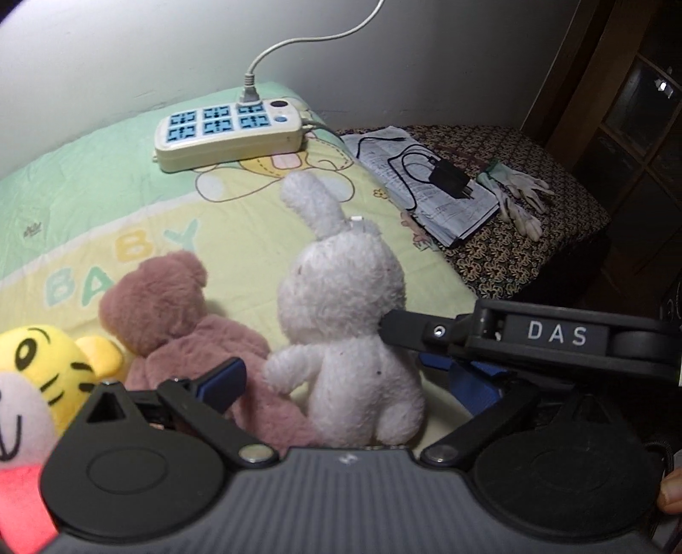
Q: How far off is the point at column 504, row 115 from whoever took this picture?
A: 84.7 cm
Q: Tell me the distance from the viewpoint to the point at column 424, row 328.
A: 14.4 cm
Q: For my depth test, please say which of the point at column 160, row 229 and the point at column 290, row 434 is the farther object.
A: the point at column 160, row 229
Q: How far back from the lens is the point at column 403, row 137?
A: 61.7 cm
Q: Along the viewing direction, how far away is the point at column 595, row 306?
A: 100.4 cm
